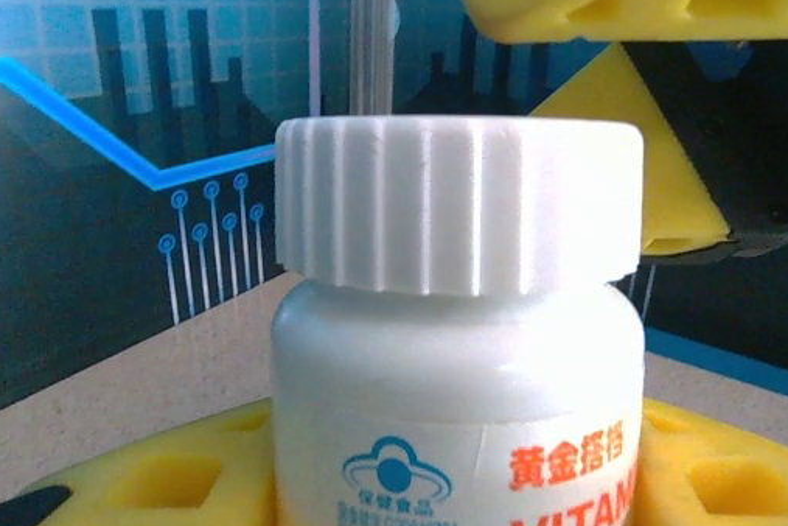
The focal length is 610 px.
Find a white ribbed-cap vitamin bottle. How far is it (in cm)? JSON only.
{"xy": [460, 363], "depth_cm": 5.2}
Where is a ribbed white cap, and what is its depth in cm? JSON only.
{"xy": [418, 206], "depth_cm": 5.1}
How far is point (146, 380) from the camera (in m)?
0.508
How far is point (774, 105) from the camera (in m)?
0.144
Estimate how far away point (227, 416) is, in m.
0.080
